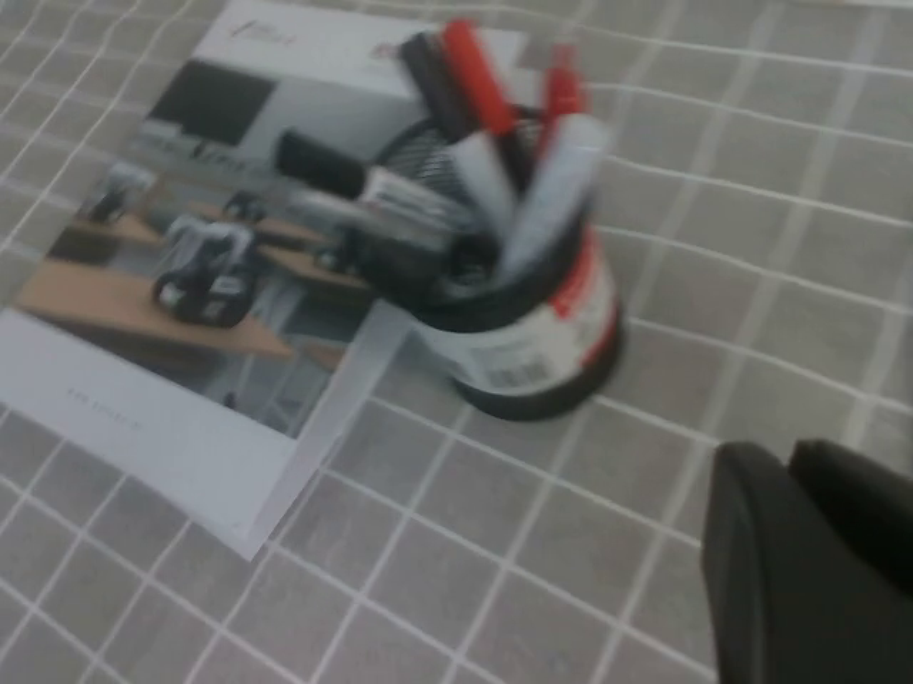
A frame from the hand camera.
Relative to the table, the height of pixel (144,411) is 1.7 cm.
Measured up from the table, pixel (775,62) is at 0.0 cm.
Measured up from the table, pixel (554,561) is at 0.0 cm.
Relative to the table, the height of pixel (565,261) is 8.5 cm.
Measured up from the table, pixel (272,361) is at 1.7 cm.
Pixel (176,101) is 2.0 cm above the table.
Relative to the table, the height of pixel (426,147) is 8.8 cm.
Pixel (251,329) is 1.7 cm above the table.
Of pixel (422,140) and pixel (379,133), pixel (379,133) is lower.
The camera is 32.3 cm above the table.
